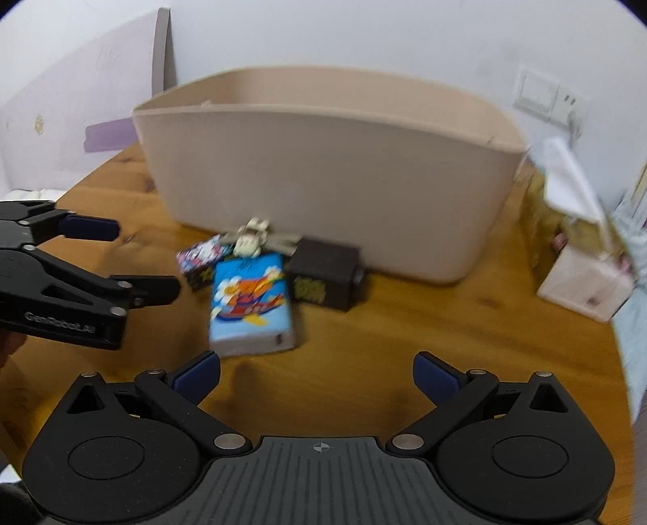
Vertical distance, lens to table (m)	0.161
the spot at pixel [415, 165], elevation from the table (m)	0.098
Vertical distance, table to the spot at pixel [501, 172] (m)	0.105
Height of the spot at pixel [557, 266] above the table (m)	0.037
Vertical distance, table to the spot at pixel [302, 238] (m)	0.033
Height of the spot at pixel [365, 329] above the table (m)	0.000
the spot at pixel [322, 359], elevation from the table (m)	0.000
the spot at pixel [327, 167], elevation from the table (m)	0.087
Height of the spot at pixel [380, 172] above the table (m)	0.090
